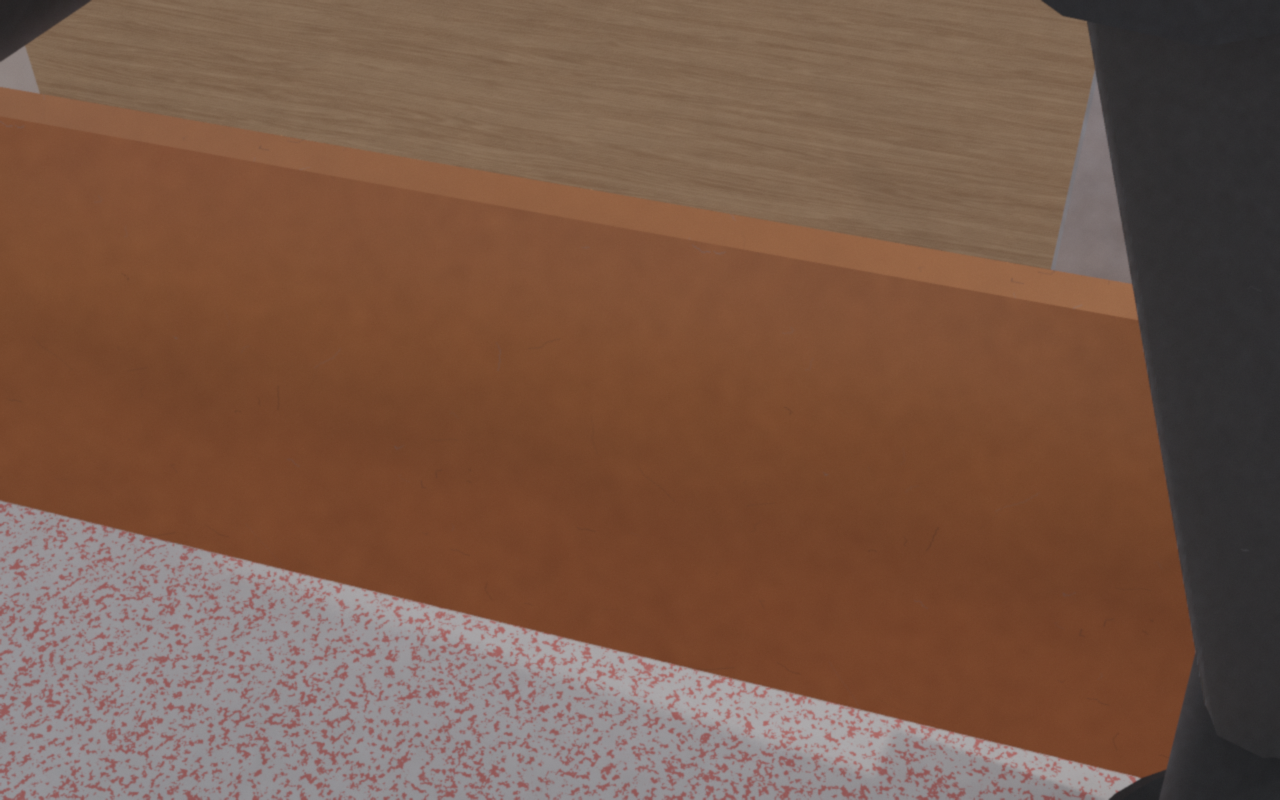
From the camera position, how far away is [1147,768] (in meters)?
0.687

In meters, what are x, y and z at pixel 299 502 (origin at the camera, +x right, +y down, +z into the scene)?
(-0.165, 0.050, 0.746)

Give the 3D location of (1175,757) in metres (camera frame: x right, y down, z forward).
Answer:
(0.136, 0.091, 0.391)

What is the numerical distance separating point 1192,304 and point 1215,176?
0.098 ft

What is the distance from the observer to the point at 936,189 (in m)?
2.269

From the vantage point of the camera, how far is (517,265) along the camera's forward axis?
0.602 meters

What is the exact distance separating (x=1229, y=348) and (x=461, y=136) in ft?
7.110

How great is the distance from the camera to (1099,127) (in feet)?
4.585

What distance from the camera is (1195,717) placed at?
0.391 metres

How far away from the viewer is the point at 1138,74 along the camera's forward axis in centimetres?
26.7

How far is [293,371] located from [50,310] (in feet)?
0.402

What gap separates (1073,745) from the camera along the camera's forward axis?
69.2cm

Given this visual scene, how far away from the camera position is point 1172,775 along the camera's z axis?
0.386m

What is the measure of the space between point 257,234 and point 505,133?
70.40 inches

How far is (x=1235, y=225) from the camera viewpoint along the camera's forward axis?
269 mm

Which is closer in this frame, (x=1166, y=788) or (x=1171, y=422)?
(x=1171, y=422)

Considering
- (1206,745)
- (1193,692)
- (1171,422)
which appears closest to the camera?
(1171,422)

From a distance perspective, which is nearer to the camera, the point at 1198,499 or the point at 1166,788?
the point at 1198,499

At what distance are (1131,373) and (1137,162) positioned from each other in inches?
11.08

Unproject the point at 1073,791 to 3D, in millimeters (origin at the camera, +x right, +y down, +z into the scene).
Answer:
(148, 133, 523)

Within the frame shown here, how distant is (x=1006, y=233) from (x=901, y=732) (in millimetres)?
1739

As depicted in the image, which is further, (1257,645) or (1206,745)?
(1206,745)

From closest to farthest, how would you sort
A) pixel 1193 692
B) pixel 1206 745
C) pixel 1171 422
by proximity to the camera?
1. pixel 1171 422
2. pixel 1206 745
3. pixel 1193 692
